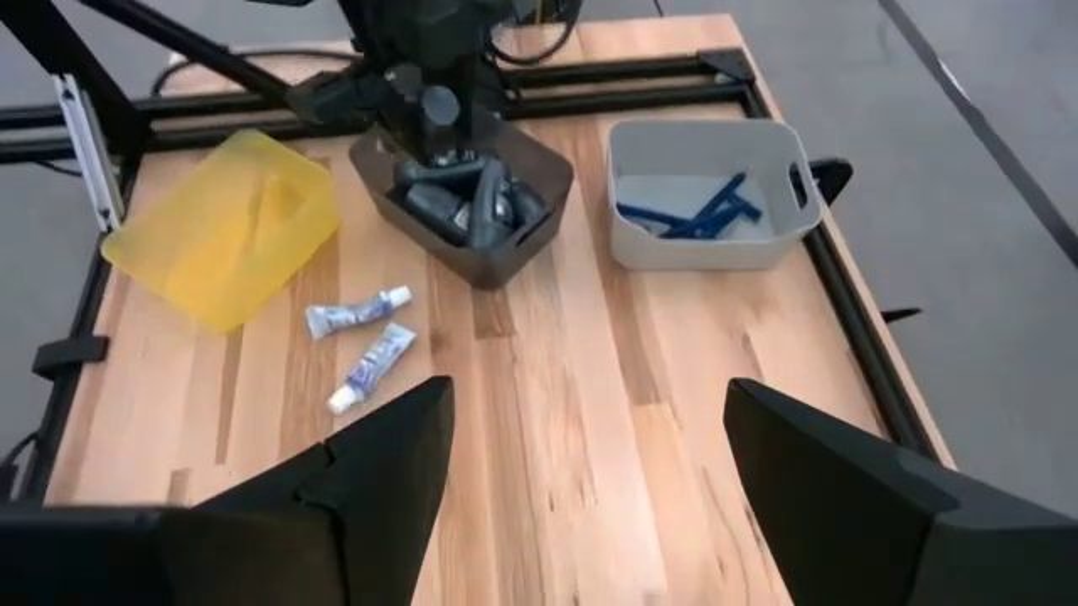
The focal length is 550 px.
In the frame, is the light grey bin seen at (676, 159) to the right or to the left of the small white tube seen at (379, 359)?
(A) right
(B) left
A
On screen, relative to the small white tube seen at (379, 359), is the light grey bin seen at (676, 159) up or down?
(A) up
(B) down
A
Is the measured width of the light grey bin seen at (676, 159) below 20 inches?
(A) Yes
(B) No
A
